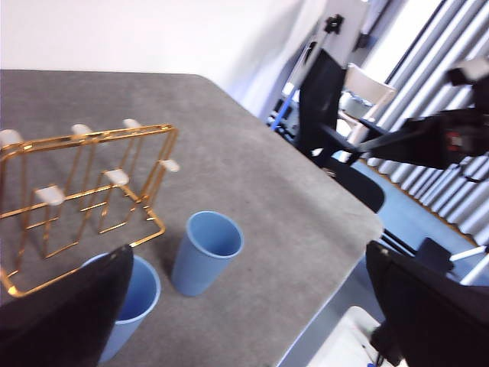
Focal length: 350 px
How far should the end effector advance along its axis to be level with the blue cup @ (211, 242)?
approximately 333 mm
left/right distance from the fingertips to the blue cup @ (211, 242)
left 57 mm
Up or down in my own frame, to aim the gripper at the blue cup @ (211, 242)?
down
